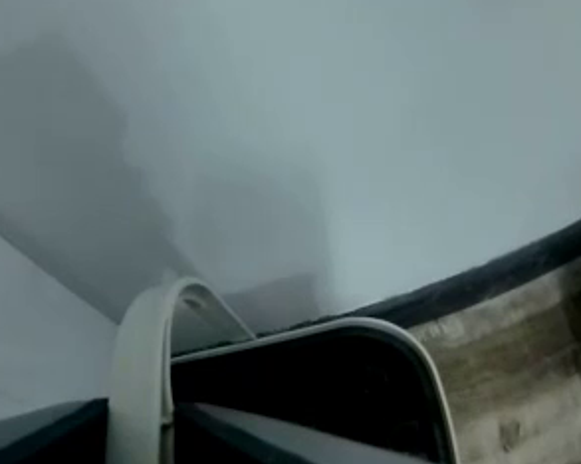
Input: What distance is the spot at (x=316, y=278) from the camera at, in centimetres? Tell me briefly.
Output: That's 27.4 centimeters.
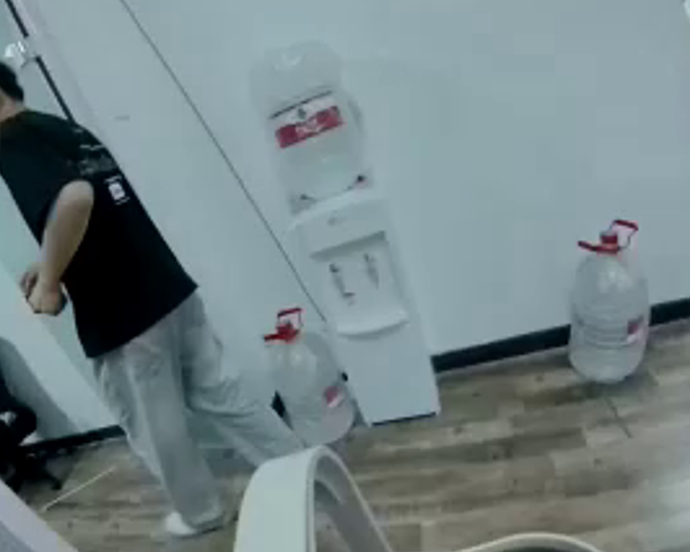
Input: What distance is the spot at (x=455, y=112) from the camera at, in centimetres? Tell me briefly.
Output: That's 127.4 centimeters.
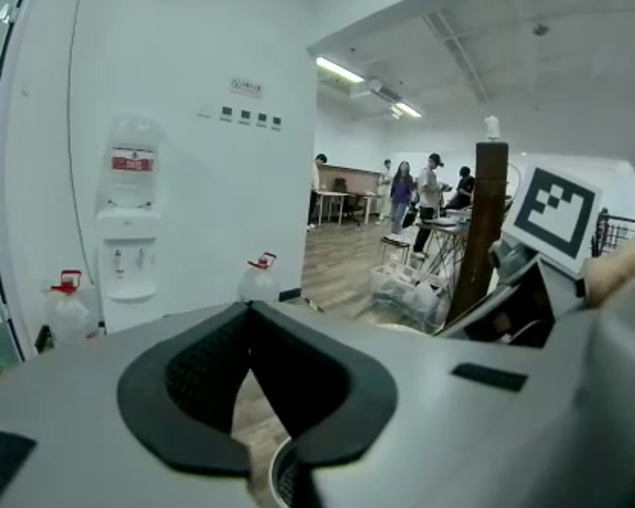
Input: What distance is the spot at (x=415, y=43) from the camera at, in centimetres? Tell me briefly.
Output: That's 258.4 centimeters.
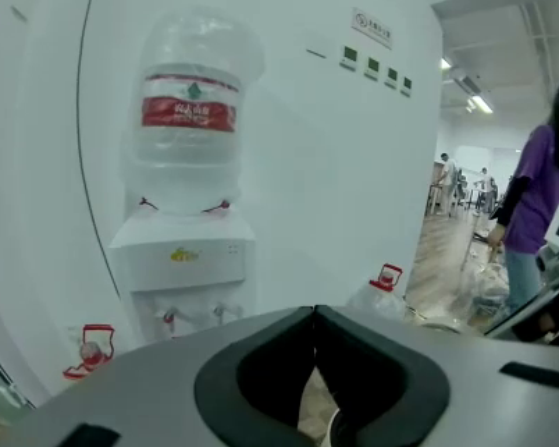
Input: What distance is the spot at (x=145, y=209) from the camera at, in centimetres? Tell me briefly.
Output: That's 44.4 centimeters.
